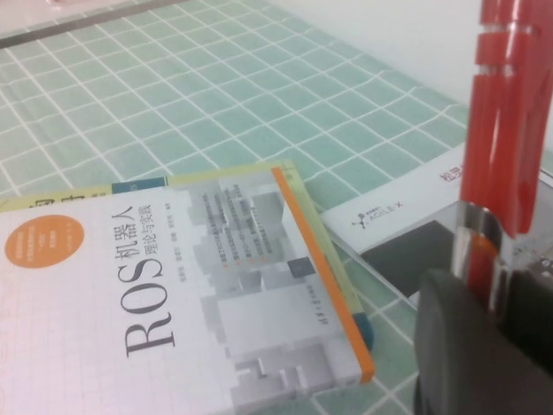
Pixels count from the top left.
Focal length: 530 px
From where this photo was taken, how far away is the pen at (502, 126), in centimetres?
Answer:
10.2 centimetres
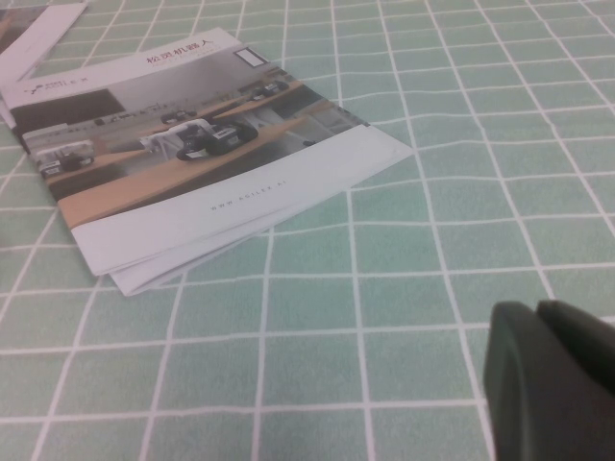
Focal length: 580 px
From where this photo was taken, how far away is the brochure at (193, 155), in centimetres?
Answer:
41.1 centimetres
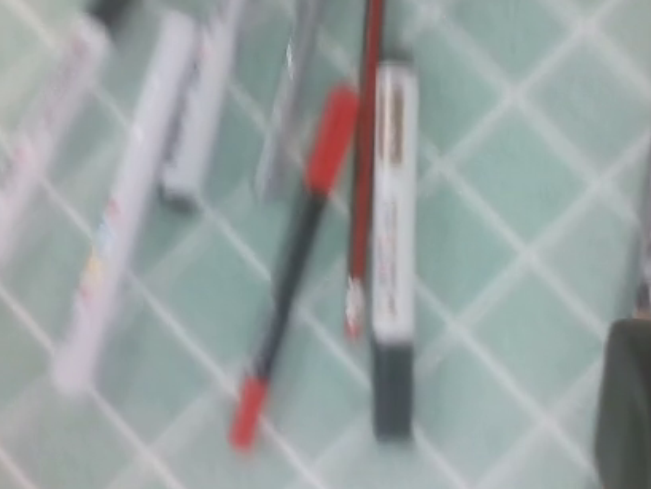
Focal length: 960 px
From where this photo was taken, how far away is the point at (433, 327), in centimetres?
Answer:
38.2 centimetres
